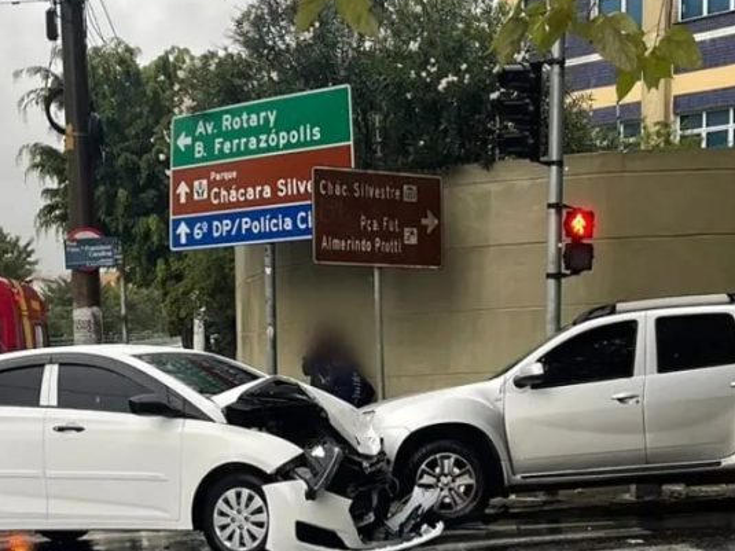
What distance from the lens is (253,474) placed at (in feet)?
25.7

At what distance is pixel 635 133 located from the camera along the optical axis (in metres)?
27.8

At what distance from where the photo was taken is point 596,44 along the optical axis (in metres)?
3.77

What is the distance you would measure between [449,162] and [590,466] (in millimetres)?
7496

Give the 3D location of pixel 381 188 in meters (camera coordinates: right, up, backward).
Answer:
(0.16, 1.00, -13.10)

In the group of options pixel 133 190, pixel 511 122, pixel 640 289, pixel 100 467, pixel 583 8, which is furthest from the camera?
pixel 133 190

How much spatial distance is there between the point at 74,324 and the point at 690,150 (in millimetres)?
8359

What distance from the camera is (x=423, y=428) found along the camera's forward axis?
363 inches

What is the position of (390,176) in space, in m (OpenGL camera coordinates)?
(0.27, 1.16, -13.29)

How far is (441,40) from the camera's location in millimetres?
16390

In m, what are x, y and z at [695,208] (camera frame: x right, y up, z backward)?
(4.31, 0.88, -14.83)

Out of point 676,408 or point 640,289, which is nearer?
point 676,408

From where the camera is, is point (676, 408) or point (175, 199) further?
point (175, 199)

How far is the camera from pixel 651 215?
1484 centimetres

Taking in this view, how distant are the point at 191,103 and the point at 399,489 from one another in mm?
11980

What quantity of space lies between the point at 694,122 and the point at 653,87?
27441mm

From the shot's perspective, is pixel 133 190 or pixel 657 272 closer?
pixel 657 272

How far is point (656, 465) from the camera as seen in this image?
9.09m

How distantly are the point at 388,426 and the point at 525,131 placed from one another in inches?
176

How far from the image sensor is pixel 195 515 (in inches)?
316

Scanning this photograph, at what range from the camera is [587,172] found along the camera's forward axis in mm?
15000

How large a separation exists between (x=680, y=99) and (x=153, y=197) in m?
14.9

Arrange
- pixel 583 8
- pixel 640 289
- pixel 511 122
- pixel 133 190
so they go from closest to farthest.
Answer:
pixel 583 8, pixel 511 122, pixel 640 289, pixel 133 190
